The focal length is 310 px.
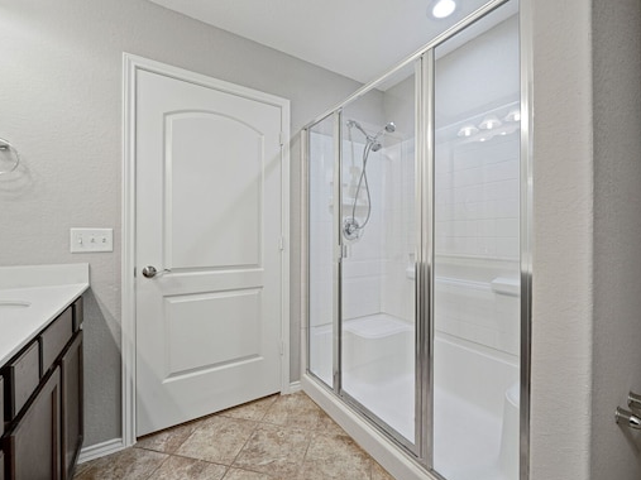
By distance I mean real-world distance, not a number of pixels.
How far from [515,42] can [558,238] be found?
0.84 m

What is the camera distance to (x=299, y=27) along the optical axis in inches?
75.8

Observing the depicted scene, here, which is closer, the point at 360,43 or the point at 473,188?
the point at 473,188

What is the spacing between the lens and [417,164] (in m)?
1.42

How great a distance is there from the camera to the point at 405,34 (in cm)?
198

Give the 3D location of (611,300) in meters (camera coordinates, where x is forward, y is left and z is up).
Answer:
(0.75, -0.70, -0.14)

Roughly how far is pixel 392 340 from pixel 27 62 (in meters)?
2.37

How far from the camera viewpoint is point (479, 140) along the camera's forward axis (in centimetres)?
156

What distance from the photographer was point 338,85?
2.47 metres

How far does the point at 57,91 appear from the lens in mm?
1514

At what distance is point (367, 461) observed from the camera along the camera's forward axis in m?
1.59

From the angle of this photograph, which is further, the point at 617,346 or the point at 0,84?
the point at 0,84

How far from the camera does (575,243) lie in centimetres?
70

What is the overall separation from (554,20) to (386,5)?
1.31 metres

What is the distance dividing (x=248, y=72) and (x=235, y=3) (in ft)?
1.30

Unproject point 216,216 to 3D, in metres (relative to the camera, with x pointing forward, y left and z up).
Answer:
(1.97, 0.64, 0.15)

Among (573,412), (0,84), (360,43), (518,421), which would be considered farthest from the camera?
(360,43)

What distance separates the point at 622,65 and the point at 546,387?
83 cm

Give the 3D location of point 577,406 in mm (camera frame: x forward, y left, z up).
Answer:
(712, -578, -372)

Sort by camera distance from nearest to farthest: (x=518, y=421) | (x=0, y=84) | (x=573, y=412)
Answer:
(x=573, y=412) < (x=518, y=421) < (x=0, y=84)

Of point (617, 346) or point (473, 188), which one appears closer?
point (617, 346)

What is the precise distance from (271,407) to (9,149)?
1970mm

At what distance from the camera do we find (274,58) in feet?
7.10
